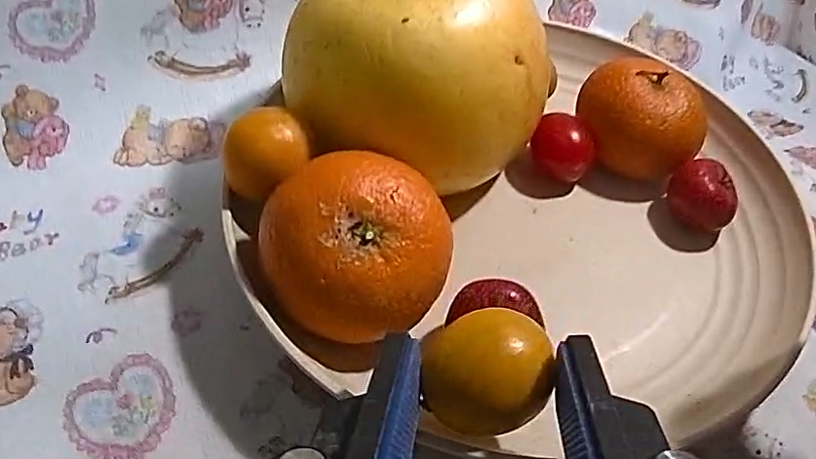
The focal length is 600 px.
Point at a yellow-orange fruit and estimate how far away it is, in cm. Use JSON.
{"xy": [489, 370], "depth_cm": 11.6}
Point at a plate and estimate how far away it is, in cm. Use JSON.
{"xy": [767, 229], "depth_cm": 20.0}
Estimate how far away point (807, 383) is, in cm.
17.3
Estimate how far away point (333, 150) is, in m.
0.166
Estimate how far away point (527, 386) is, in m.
0.116
